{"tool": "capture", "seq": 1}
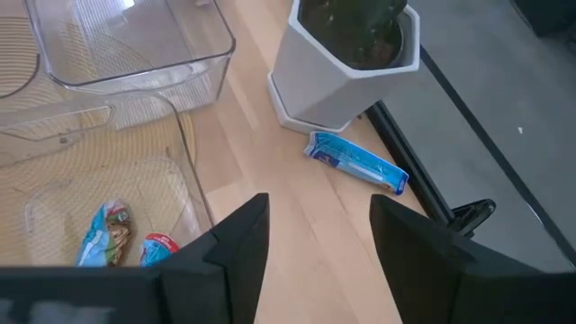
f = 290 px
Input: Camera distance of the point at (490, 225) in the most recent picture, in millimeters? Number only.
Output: 1433
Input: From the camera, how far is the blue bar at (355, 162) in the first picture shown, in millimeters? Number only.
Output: 349
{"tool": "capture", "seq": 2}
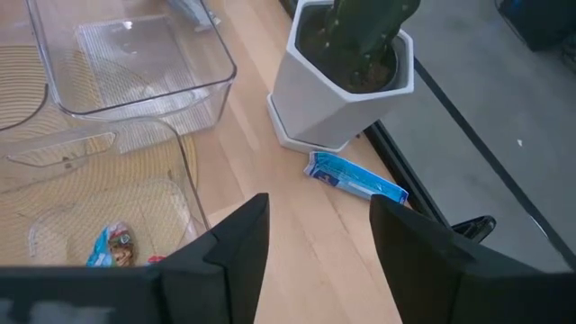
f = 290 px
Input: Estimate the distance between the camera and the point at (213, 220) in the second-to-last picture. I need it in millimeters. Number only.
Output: 309
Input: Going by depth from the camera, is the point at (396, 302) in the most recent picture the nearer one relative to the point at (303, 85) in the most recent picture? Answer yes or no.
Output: Yes.
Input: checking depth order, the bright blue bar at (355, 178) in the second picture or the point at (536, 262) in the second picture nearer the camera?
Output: bright blue bar at (355, 178) in the second picture
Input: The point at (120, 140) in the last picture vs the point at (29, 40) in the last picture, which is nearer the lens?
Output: point at (120, 140) in the last picture
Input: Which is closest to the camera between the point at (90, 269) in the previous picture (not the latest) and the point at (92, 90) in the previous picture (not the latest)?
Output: point at (90, 269) in the previous picture (not the latest)
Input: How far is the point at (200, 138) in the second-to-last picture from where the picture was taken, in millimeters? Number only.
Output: 341
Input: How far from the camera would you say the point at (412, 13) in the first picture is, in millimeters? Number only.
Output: 295
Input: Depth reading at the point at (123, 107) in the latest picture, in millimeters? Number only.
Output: 234
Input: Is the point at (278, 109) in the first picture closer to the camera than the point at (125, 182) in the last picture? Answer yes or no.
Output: No.
